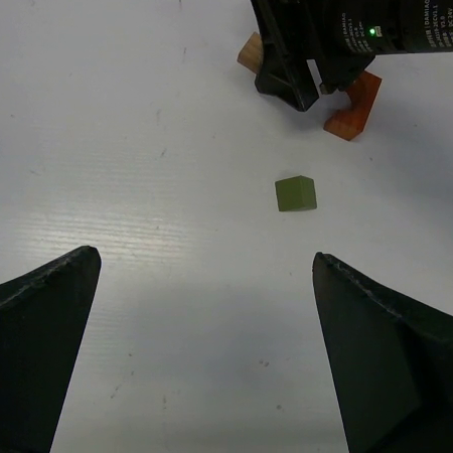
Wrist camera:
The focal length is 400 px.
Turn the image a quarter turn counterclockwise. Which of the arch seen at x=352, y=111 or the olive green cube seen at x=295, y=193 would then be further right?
The olive green cube
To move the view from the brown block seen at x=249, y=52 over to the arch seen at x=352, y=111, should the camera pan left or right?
Right
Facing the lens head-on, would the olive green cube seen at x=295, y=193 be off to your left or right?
Left
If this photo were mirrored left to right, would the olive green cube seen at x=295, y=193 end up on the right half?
No
